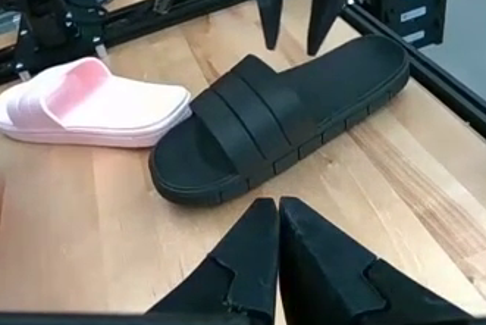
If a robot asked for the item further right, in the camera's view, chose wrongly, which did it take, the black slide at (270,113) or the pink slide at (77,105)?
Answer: the pink slide
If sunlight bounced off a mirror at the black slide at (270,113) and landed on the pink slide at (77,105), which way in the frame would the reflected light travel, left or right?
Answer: left
